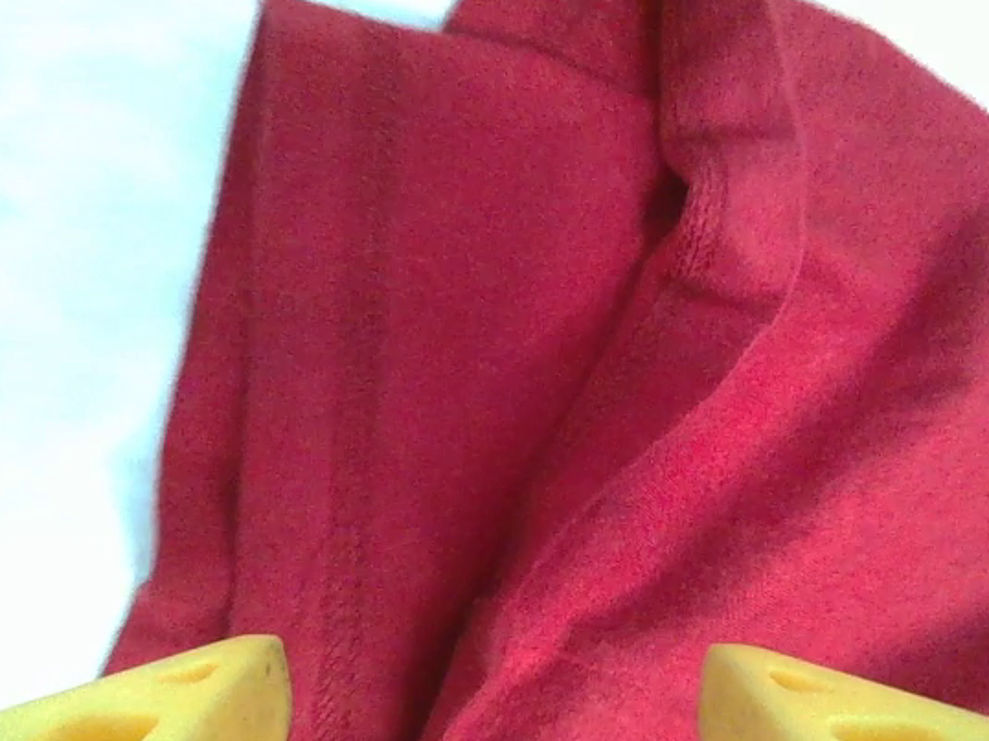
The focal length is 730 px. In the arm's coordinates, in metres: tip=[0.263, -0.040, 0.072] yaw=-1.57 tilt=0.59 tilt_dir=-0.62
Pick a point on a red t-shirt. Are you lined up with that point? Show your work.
Red t-shirt: at (642, 328)
Going straight down, the gripper lands at: (396, 587)
Error right in the picture ≈ 0.054 m
Error up in the picture ≈ 0.054 m
Picture right, in the arm's axes = (cos(yaw), sin(yaw)) = (cos(-1.57), sin(-1.57)) = (0.001, -1.000)
Picture up, in the arm's axes = (-sin(yaw), cos(yaw)) = (1.000, 0.001)
Move = error right × picture right + error up × picture up = 0.054 × (0.001, -1.000) + 0.054 × (1.000, 0.001) = (0.054, -0.054) m
New position = tip + move = (0.263, -0.040) + (0.054, -0.054) = (0.317, -0.094) m
Length of the move = √(0.054² + (-0.054)²) = 0.076 m
Lined up (within 0.02 m)? 0.076 ≥ 0.02, so no
